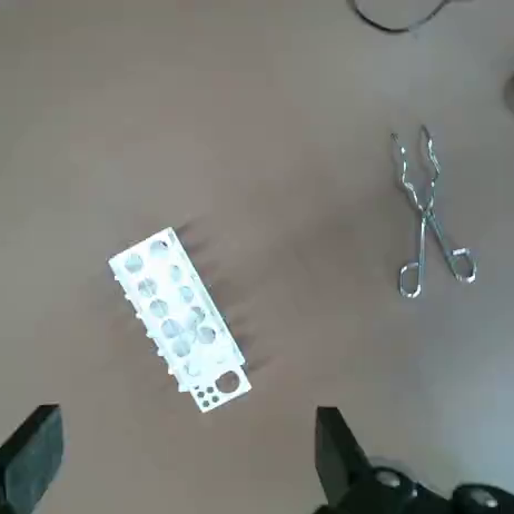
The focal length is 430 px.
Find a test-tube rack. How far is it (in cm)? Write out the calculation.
Pixel: (179, 320)
Edge pixels: (138, 243), (226, 400)
Size in the image = √((226 − 138)² + (400 − 243)²) = 180 px
Real size ≈ 21.9 cm
Depth = focal length × real size ÷ size in the image = 430 × 21.9 ÷ 180 = 52.3 cm
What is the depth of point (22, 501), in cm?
11.5
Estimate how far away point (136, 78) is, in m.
0.565
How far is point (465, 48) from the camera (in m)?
0.565
